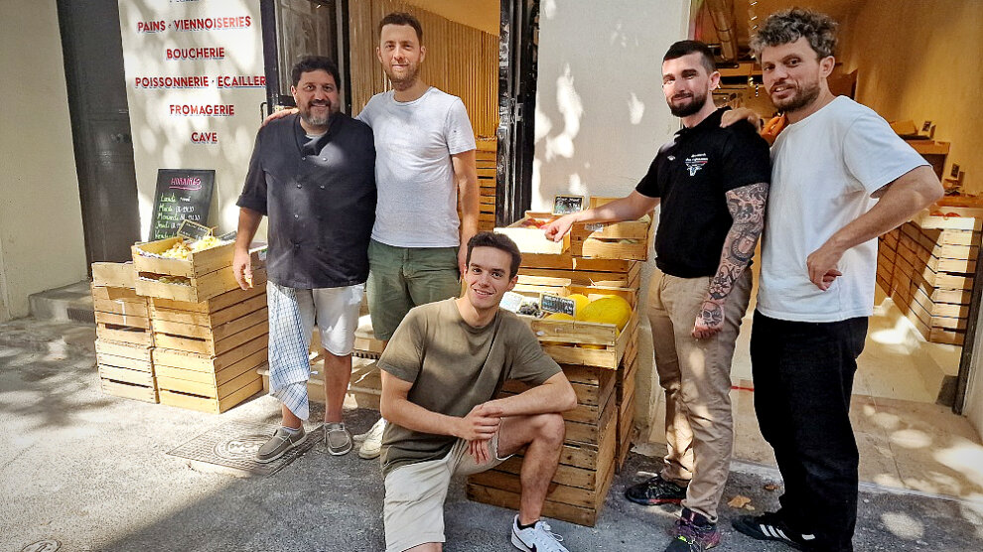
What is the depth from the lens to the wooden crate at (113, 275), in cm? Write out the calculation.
Opposite edges: (91, 275), (135, 275)
True size across the line of sight ≈ 32.1 cm
Apparent size = 135 - 91 = 44 px
Focal length ≈ 650 px
Depth = focal length · true size / apparent size = 650 · 32.1 / 44 = 474.2 cm
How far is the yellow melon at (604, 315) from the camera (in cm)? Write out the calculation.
Opposite edges: (578, 310), (627, 322)
True size across the line of sight ≈ 26.3 cm
Apparent size = √((627 - 578)² + (322 - 310)²) = 50 px
Depth = focal length · true size / apparent size = 650 · 26.3 / 50 = 341.9 cm
